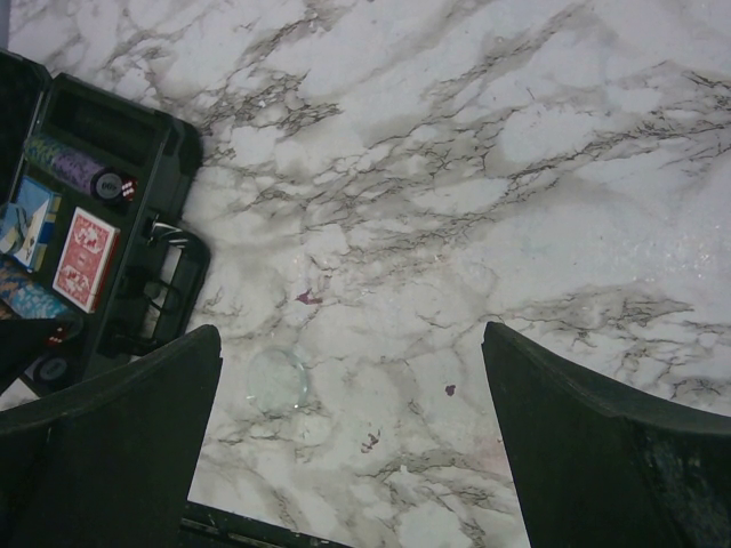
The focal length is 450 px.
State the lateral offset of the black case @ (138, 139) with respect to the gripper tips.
left by 23.8 centimetres
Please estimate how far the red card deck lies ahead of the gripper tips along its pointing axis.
about 23.6 centimetres
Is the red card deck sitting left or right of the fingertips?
left
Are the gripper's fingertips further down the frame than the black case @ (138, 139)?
yes
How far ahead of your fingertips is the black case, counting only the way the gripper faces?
about 33.8 centimetres
